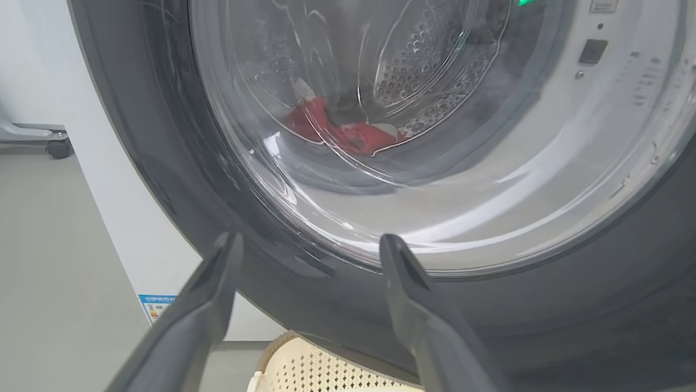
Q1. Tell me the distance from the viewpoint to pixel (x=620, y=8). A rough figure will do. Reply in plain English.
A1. Seen from the camera, pixel (x=620, y=8) lies at a depth of 285 mm.

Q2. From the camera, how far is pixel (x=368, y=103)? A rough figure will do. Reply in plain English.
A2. In this image, the depth of pixel (x=368, y=103) is roughly 374 mm.

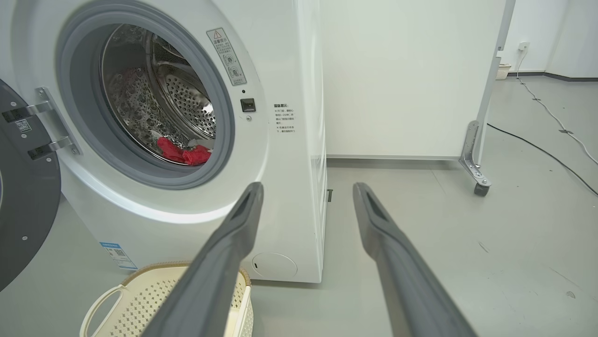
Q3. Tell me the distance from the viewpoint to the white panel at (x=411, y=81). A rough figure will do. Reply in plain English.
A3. Seen from the camera, the white panel at (x=411, y=81) lies at a depth of 776 mm.

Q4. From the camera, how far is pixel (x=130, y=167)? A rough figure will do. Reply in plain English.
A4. In this image, the depth of pixel (x=130, y=167) is roughly 440 mm.

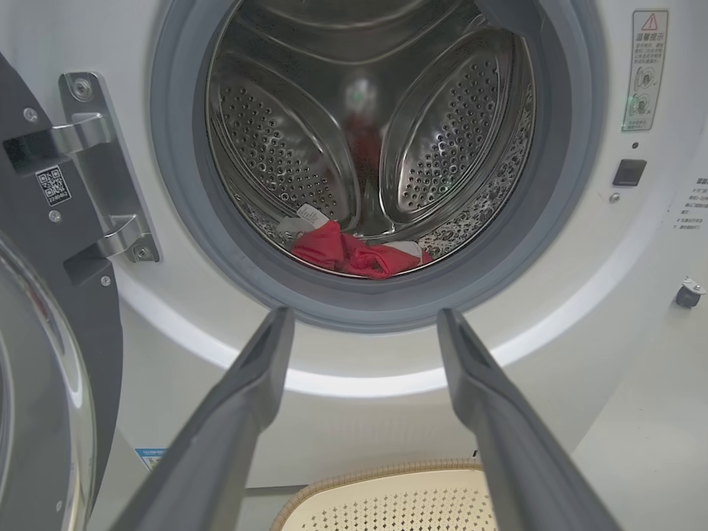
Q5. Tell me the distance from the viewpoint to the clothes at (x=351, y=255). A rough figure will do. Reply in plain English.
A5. Seen from the camera, the clothes at (x=351, y=255) lie at a depth of 390 mm.

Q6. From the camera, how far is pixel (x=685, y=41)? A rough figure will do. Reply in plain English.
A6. In this image, the depth of pixel (x=685, y=41) is roughly 204 mm.

